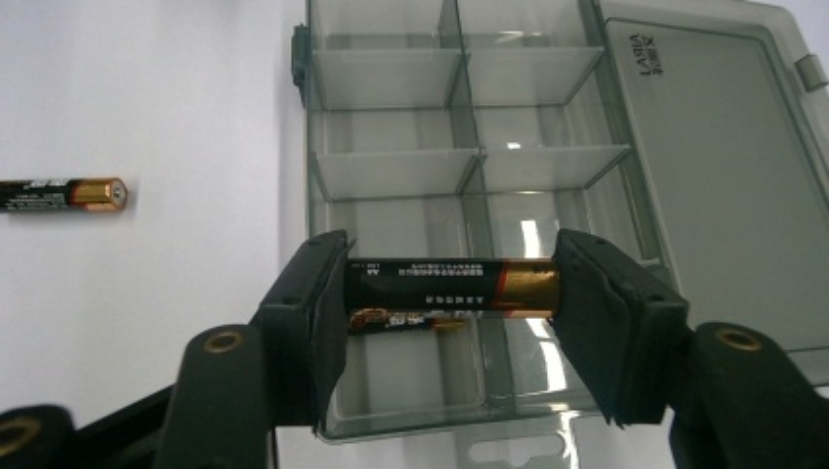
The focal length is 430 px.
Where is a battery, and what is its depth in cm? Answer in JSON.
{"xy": [462, 288], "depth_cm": 8.4}
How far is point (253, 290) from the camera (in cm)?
18.2
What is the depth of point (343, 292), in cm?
8.5
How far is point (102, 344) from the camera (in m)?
0.170
